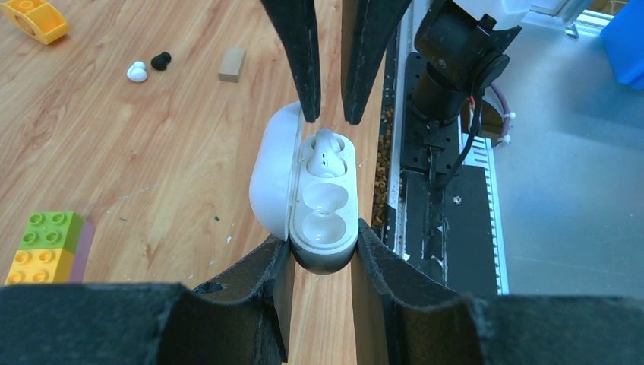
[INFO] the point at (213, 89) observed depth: 40.3 cm.
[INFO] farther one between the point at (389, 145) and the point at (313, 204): The point at (389, 145).
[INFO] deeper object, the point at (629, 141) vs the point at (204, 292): The point at (629, 141).
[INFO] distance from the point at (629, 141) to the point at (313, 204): 54.4 cm.
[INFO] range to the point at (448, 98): 37.6 cm.
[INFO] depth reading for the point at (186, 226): 31.8 cm.
